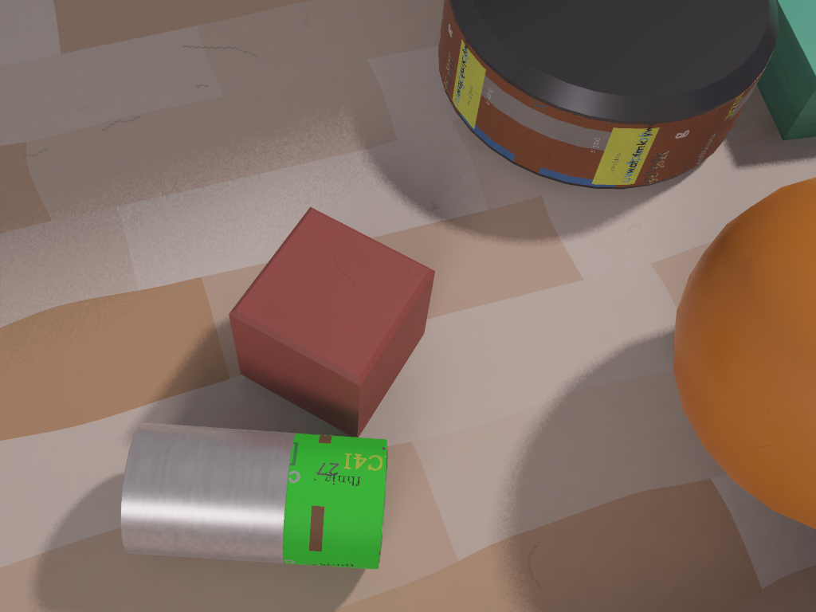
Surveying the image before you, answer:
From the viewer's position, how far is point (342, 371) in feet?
0.635

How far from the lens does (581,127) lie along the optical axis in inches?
9.18

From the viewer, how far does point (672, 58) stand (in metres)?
0.234

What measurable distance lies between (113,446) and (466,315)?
0.087 m

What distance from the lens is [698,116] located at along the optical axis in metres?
0.233

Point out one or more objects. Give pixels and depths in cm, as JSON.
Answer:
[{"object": "block", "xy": [331, 320], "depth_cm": 19.8}]

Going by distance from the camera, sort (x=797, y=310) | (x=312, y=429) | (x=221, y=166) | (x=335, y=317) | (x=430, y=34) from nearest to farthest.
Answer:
(x=797, y=310) < (x=335, y=317) < (x=312, y=429) < (x=221, y=166) < (x=430, y=34)

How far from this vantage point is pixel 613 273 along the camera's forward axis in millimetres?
245

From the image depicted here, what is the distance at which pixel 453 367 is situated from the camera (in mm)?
230

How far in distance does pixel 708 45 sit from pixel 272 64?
116mm

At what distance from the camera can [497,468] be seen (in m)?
0.218

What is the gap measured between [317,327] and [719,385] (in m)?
0.079

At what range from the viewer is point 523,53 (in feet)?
0.760

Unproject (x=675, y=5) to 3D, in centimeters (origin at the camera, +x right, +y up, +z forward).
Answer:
(6.6, 7.5, 24.3)

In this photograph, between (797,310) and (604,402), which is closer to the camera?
(797,310)

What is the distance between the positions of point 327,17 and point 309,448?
0.142 metres

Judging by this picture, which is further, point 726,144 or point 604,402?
point 726,144

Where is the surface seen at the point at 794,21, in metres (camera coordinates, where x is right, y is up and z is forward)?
(0.103, 0.075, 0.259)
